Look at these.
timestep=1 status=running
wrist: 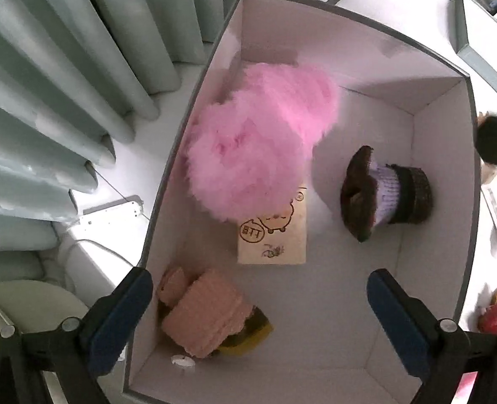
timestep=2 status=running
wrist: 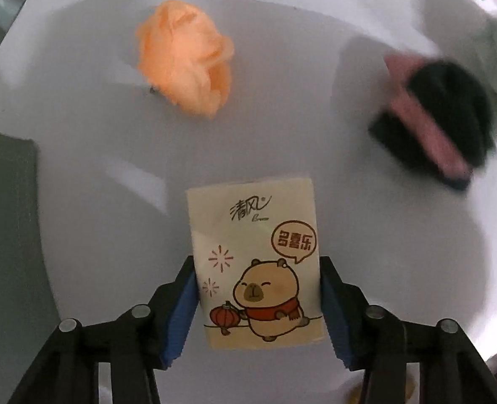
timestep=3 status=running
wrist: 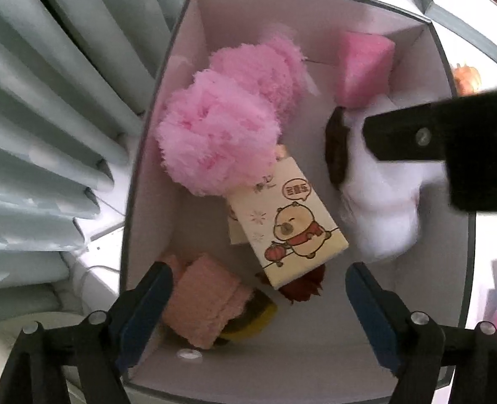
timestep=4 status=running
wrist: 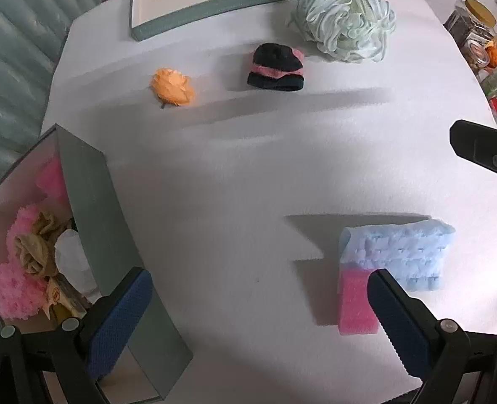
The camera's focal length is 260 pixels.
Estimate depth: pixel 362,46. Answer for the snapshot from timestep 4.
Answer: 9.3 in.
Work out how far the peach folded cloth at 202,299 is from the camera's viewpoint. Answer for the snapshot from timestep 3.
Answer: 6.1 in.
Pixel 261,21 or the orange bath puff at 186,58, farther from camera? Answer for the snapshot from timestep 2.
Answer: Pixel 261,21.
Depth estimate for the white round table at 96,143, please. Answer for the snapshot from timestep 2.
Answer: 4.8 in.
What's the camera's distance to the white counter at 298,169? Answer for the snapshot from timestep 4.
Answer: 10.8 in.
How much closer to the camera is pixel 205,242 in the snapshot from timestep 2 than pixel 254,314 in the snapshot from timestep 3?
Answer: 2.6 in.
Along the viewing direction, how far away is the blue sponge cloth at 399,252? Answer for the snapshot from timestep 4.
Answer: 8.8 in.
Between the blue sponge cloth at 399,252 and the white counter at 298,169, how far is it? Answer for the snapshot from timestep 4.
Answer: 5.5 in.
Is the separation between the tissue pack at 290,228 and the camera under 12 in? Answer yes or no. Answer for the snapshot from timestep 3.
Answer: Yes.
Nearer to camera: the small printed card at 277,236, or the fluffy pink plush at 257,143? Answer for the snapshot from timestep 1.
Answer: The fluffy pink plush.
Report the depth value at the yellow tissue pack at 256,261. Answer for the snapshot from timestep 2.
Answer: 3.9 in.
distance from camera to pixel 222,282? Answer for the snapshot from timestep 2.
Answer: 3.9 in.
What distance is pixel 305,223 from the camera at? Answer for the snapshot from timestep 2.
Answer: 3.9 in.
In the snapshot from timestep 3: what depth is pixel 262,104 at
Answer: 5.4 in.
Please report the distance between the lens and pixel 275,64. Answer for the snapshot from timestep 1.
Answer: 8.8 in.
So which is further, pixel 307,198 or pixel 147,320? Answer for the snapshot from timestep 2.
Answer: Pixel 307,198.
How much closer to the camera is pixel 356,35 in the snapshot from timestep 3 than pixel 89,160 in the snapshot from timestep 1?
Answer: 19.9 in.
